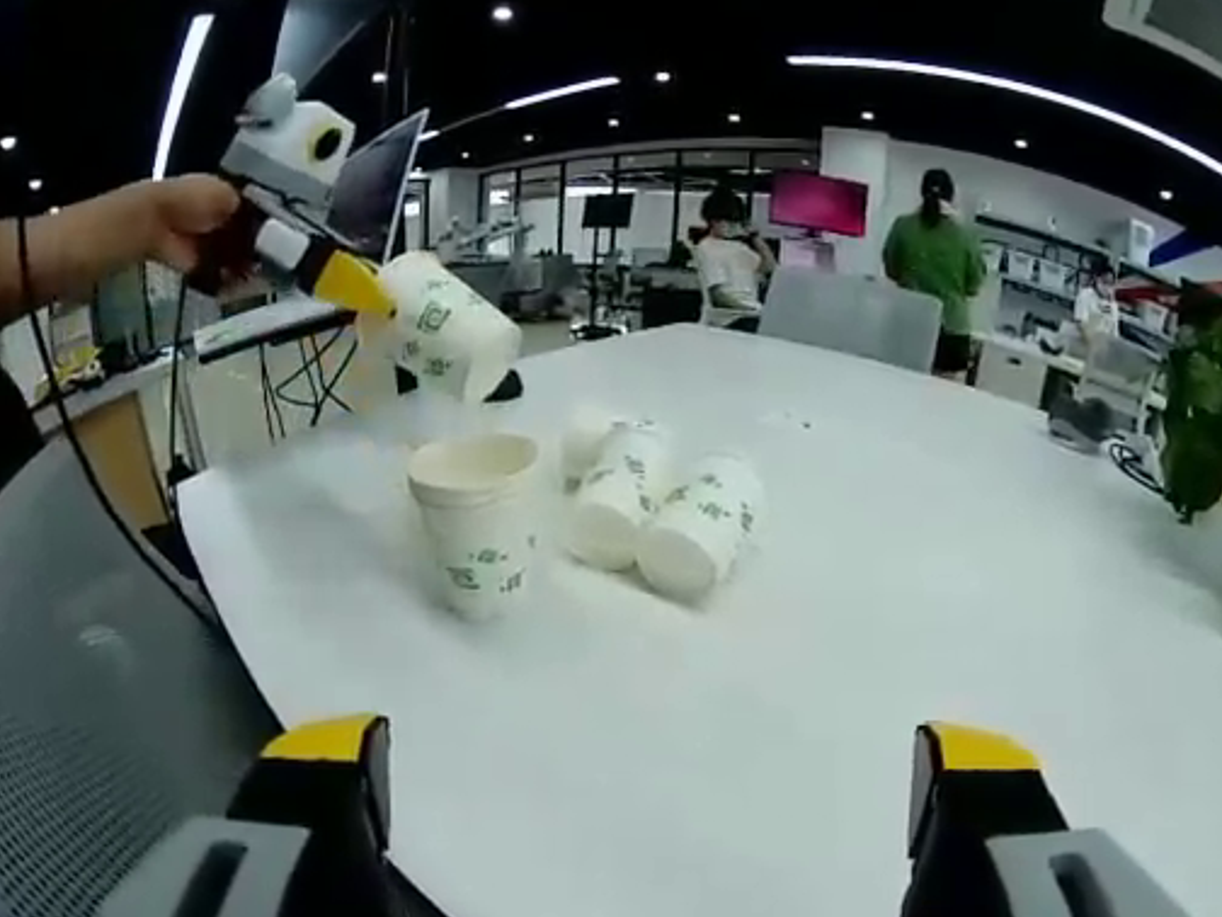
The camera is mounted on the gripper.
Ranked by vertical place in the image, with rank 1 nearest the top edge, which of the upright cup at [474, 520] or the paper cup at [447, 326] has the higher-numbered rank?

the upright cup

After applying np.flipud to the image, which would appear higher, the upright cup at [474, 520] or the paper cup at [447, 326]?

the upright cup

